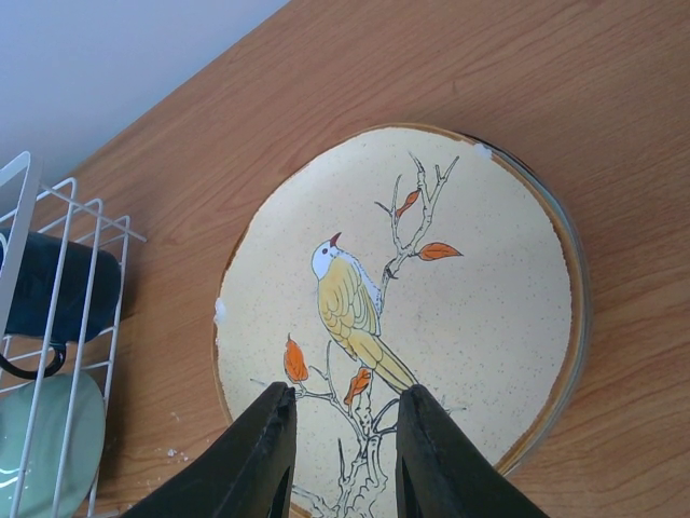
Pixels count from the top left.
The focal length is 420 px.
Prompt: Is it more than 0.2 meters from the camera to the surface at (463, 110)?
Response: yes

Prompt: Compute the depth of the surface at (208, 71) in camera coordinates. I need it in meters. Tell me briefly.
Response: 0.452 meters.

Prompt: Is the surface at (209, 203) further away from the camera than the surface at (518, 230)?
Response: yes

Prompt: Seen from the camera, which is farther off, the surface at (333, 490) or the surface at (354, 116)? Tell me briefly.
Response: That would be the surface at (354, 116).

